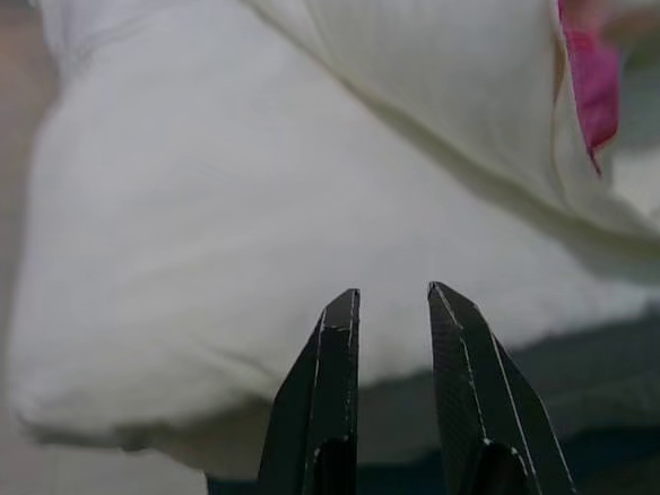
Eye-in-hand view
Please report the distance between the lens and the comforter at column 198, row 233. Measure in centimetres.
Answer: 18.3 cm, roughly.
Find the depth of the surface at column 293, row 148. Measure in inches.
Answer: It's roughly 8.0 in from the lens.
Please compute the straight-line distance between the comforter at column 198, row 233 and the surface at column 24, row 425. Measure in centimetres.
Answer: Straight line: 9.2 cm.
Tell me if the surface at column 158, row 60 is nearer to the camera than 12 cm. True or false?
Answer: False
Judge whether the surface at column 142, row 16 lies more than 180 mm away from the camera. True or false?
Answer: True
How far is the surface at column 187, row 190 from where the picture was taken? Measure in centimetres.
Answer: I'd estimate 19.6 cm.
